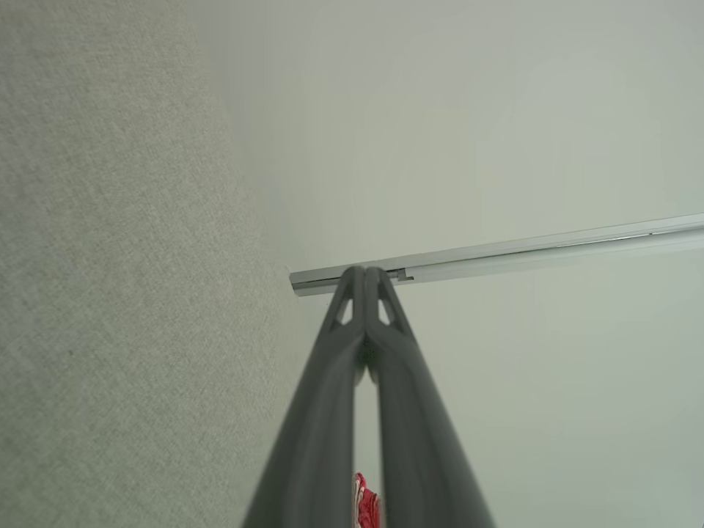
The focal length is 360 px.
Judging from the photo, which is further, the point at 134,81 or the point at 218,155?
the point at 218,155

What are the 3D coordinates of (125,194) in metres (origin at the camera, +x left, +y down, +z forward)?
(0.127, -0.039, 0.207)

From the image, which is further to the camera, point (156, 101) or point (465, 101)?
point (465, 101)

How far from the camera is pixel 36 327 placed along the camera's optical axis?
15.4 centimetres

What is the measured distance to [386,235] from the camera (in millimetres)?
688

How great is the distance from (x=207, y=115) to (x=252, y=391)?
23.6 cm

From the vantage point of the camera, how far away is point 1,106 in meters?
0.151

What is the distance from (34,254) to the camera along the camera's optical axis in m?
0.157

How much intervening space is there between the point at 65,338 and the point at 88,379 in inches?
0.87

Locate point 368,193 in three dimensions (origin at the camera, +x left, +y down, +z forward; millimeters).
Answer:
(-33, -129, 659)

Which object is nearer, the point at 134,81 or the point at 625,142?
the point at 134,81

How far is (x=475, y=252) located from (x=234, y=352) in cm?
52.0

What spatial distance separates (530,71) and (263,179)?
0.490 m

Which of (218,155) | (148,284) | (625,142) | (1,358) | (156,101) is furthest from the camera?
(625,142)

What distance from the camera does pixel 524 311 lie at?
2.334 feet

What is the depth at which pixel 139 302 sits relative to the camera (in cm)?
20.5

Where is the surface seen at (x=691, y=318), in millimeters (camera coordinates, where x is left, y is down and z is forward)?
(-678, 110, 658)

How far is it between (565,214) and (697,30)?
1.096ft

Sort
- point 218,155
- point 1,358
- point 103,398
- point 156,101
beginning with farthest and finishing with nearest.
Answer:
1. point 218,155
2. point 156,101
3. point 103,398
4. point 1,358

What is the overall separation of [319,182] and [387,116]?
170mm

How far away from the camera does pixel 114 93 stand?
21.1 cm

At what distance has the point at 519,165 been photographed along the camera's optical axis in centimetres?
59.8

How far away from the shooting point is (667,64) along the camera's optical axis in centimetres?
50.2
